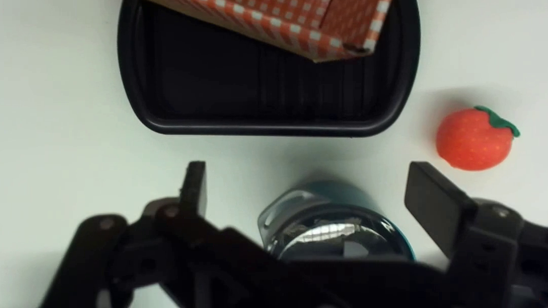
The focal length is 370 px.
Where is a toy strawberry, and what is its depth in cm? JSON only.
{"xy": [475, 138], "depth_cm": 29.3}
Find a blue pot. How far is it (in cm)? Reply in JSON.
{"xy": [338, 190], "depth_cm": 31.7}
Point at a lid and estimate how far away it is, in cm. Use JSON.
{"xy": [323, 237], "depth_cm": 26.9}
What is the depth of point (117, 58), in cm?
34.0
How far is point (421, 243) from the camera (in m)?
0.354
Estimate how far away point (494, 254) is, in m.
0.089
